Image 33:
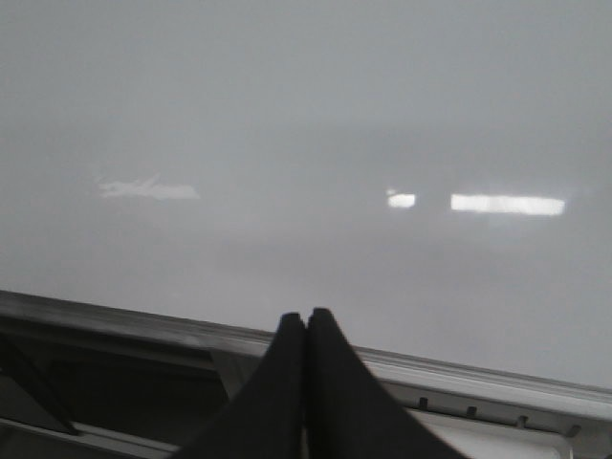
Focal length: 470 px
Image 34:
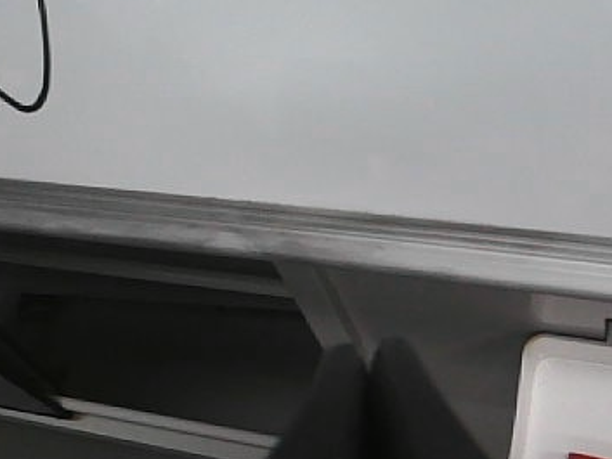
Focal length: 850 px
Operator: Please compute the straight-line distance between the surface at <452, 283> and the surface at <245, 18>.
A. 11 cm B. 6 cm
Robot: A
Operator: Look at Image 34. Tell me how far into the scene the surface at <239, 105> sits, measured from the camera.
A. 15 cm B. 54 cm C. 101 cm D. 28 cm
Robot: D
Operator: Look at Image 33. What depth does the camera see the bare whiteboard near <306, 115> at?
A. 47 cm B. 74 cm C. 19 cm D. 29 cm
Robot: D
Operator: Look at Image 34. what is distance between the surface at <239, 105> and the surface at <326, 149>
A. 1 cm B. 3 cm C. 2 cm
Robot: B
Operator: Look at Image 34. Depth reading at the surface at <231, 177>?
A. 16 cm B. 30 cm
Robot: B
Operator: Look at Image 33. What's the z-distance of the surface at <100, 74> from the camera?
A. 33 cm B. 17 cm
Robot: A
